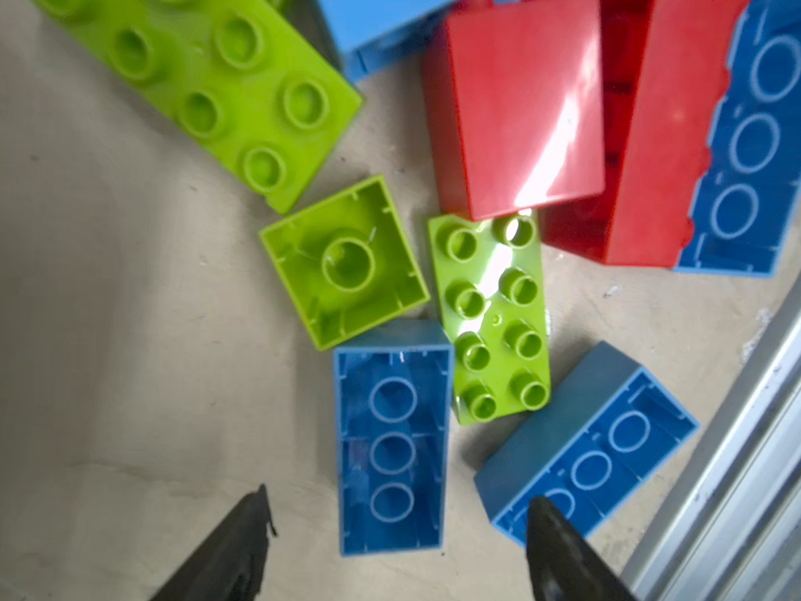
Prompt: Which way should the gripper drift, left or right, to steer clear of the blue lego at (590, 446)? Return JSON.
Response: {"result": "left"}

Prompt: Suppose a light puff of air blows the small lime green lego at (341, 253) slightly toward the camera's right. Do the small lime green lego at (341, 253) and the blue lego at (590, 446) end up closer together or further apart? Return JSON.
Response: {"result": "closer together"}

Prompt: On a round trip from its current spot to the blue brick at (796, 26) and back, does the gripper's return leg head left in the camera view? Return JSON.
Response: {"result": "yes"}

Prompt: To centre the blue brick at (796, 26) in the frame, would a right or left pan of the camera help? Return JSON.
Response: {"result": "right"}

